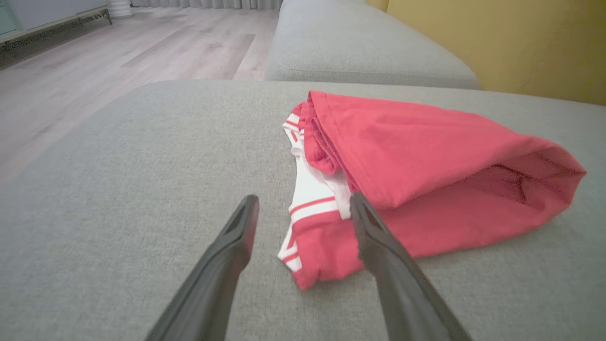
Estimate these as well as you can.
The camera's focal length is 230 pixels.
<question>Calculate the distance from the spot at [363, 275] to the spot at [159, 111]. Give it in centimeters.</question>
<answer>About 30.5 centimeters apart.</answer>
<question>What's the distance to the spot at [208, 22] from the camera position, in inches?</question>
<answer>I'd estimate 92.7 inches.</answer>
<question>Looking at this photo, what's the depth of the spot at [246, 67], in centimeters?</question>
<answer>Roughly 144.8 centimeters.</answer>
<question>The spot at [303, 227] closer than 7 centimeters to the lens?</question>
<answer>No.</answer>
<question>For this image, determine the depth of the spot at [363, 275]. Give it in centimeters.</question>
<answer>About 15.0 centimeters.</answer>
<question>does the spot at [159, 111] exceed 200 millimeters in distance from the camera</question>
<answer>Yes.</answer>
